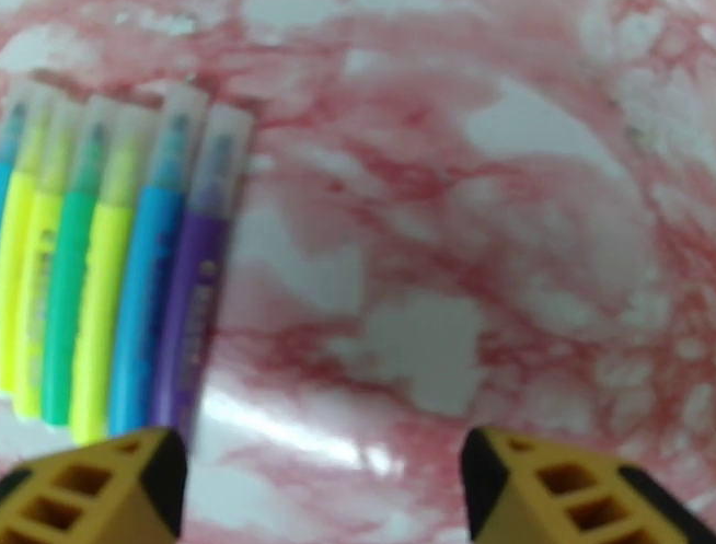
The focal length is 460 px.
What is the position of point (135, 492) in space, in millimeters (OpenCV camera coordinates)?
(-38, 40, 67)

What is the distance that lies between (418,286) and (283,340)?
4.9 centimetres

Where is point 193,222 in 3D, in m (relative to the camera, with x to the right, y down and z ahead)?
(-0.054, -0.016, 0.142)

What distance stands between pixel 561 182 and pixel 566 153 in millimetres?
11

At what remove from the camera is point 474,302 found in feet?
0.50

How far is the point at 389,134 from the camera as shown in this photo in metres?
0.15

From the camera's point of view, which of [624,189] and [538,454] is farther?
[624,189]

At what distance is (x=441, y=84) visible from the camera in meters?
0.15

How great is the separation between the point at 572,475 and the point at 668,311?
0.387ft

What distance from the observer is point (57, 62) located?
14.5cm

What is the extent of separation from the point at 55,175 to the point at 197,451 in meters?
0.12

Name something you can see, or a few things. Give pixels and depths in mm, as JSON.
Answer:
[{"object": "pen caps", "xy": [176, 130], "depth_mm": 143}]

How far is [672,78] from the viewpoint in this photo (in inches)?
5.71

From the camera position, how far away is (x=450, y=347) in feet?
0.50

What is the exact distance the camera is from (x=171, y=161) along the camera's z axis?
0.463 feet

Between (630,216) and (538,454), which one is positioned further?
(630,216)

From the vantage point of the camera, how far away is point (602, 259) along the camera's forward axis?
0.495ft

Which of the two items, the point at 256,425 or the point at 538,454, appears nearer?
the point at 538,454
